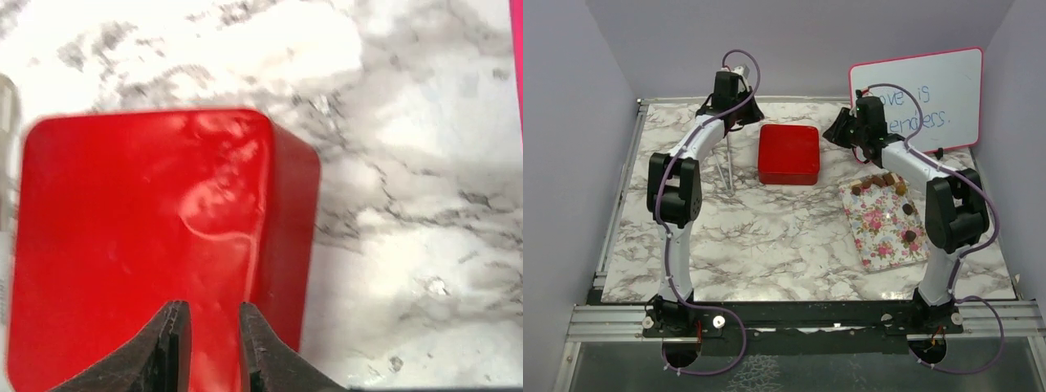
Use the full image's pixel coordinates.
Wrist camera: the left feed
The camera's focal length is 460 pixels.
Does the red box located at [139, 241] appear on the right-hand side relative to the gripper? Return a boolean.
False

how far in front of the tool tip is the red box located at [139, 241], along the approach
~83 mm

